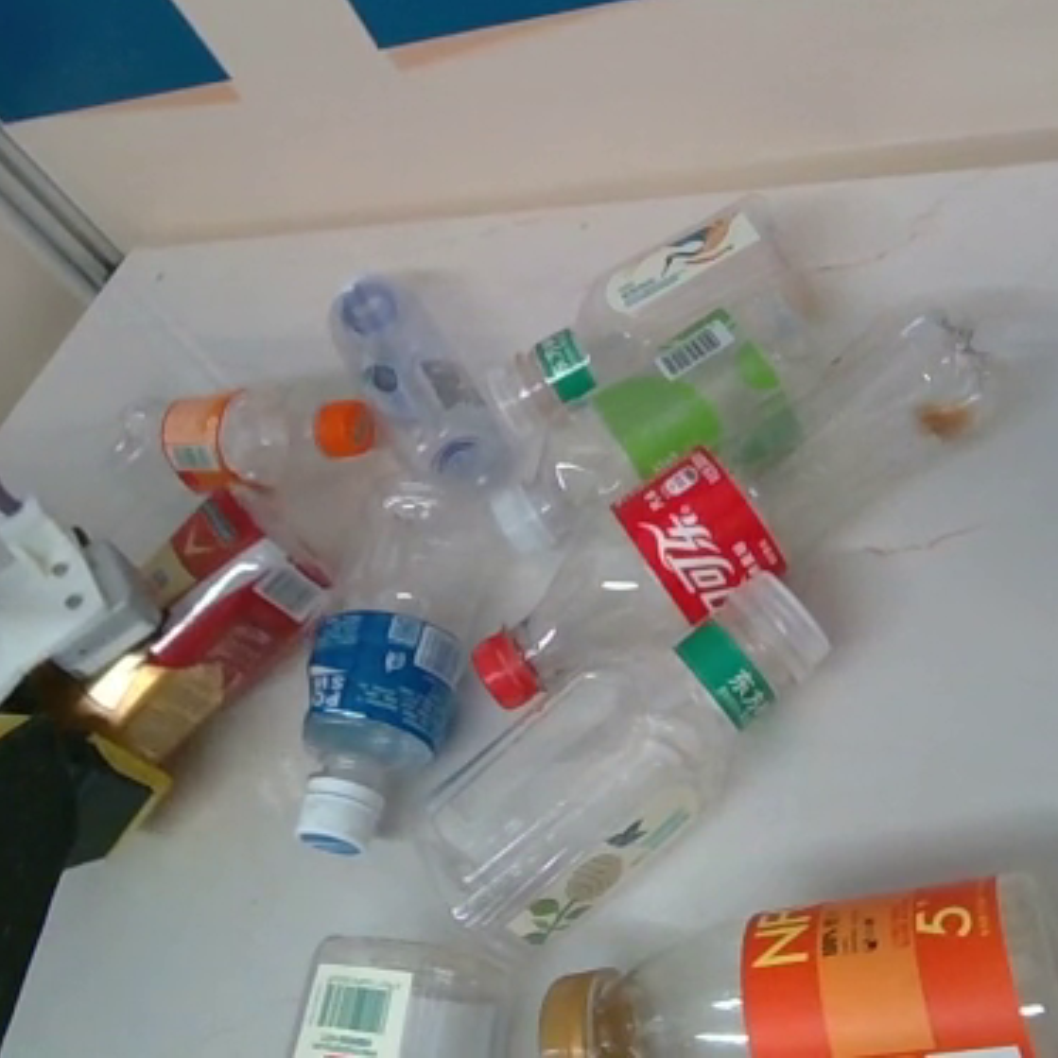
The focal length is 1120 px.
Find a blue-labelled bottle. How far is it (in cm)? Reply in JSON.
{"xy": [387, 667], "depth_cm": 44.8}
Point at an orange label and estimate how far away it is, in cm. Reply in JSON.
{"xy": [903, 974], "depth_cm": 30.0}
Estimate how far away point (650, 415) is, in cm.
47.8
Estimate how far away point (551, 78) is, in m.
0.628
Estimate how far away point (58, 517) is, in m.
0.707
